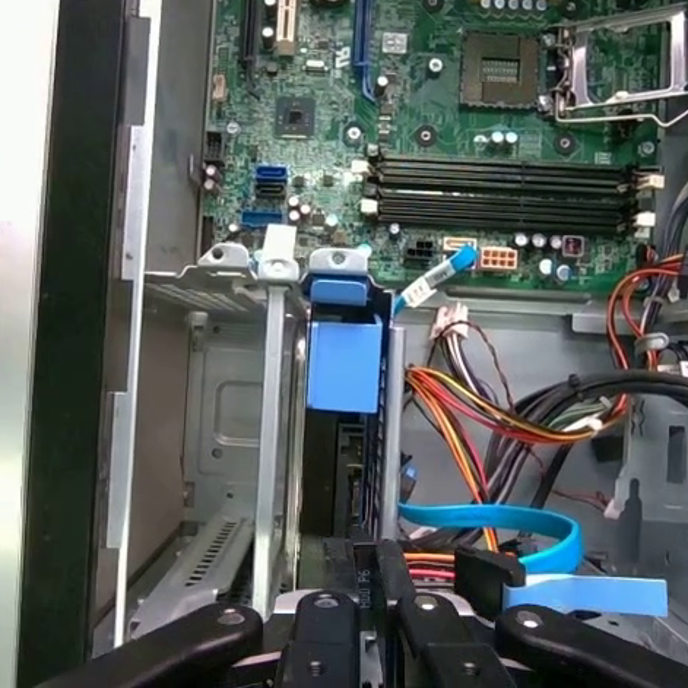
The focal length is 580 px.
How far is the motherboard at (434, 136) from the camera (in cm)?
31.3
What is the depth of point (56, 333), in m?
0.16
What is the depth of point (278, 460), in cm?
17.7
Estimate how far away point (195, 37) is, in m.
0.29
